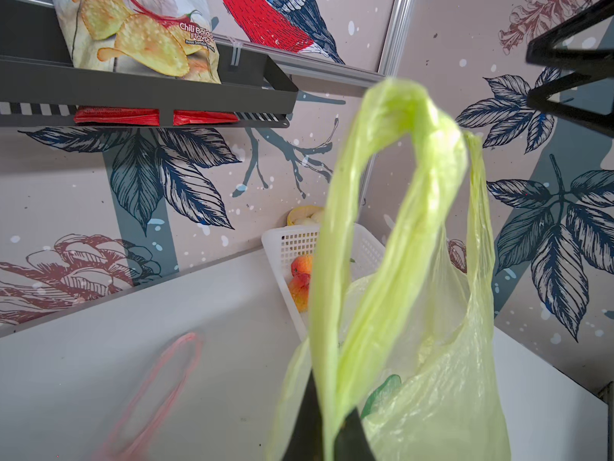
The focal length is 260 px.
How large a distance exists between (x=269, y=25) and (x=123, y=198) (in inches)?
16.41

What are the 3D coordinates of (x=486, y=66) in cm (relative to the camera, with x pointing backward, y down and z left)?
(-54.4, -34.3, -40.1)

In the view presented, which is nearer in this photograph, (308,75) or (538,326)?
(308,75)

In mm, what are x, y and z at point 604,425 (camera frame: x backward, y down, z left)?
(-428, 320, -525)

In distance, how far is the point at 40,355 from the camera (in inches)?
16.18

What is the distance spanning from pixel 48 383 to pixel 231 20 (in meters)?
0.60

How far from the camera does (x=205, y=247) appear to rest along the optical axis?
647 millimetres

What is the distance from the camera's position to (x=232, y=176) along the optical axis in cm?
62.0

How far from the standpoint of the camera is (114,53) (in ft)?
0.93

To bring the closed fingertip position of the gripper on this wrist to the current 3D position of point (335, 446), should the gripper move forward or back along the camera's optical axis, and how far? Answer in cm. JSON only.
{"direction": "back", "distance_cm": 3.3}

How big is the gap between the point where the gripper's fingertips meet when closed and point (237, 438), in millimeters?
347

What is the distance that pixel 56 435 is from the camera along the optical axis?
338 mm

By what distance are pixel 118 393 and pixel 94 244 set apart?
25.4cm

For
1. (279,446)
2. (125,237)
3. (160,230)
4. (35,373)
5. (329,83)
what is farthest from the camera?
(329,83)

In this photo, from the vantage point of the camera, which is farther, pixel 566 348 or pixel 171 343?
pixel 566 348

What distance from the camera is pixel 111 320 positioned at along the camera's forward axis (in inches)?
18.53

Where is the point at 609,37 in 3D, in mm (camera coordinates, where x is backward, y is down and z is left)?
(-404, -310, -519)

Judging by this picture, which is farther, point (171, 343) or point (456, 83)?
point (456, 83)

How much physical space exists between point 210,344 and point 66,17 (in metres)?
0.44

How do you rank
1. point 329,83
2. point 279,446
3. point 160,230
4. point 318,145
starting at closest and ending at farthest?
1. point 279,446
2. point 160,230
3. point 329,83
4. point 318,145

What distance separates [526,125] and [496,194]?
148 millimetres

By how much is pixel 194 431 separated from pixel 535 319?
0.73 m

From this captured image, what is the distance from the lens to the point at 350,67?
24.24 inches

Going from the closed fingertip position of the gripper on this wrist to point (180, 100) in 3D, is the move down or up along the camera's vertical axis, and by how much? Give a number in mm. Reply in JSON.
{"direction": "up", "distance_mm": 197}

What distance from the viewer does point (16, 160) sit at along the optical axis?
0.39 m

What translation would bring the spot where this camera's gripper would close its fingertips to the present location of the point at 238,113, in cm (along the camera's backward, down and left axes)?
(-28.7, -21.0, 10.5)

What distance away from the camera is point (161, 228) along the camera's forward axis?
564mm
